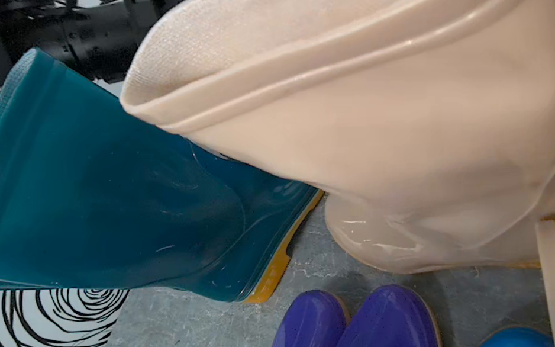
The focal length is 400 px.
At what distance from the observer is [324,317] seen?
348mm

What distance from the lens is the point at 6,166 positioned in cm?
30.7

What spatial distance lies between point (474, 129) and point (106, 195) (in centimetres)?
29.6

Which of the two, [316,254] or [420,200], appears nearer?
[420,200]

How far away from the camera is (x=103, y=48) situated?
39.2cm

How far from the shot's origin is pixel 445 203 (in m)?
0.20

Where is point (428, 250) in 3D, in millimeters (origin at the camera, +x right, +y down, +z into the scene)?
(117, 55, 288)

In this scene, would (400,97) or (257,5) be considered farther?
(257,5)

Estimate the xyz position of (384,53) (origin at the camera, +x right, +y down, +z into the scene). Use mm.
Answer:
(29, -30, 103)

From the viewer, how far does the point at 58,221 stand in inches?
12.94

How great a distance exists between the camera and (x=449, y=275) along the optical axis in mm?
313

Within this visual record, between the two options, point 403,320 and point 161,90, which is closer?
point 161,90

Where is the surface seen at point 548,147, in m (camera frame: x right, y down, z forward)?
(0.105, -0.010, 0.135)

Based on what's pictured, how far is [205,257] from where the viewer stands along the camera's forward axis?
1.359 ft

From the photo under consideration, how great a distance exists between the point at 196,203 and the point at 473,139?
0.992ft

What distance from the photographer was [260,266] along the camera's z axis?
44.7 cm

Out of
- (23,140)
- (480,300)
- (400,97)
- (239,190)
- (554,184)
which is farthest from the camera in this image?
(239,190)

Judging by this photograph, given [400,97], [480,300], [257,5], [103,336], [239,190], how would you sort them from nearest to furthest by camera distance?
[400,97]
[257,5]
[480,300]
[239,190]
[103,336]

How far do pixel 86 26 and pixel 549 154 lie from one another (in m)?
0.38

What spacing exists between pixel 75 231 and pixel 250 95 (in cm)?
24.9

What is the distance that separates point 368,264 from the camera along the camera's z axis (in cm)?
36.0

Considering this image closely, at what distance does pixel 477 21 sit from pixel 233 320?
1.531 feet

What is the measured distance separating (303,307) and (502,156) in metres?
0.27
